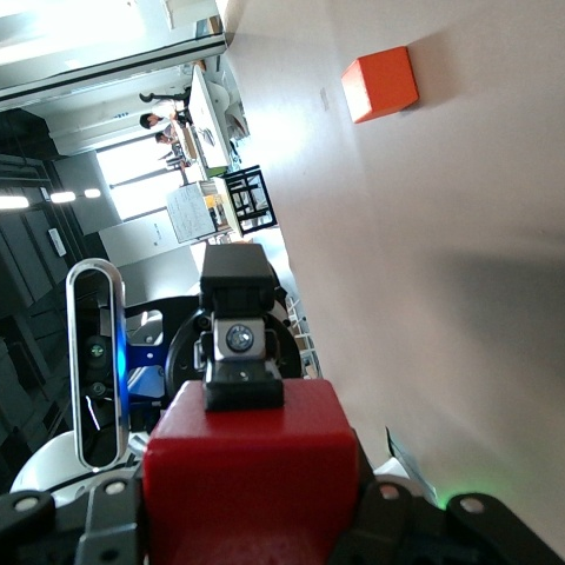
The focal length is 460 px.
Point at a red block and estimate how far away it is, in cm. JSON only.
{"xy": [378, 81], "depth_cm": 39.5}
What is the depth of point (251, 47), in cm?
92.9
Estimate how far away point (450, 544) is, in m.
0.102
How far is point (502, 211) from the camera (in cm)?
34.7
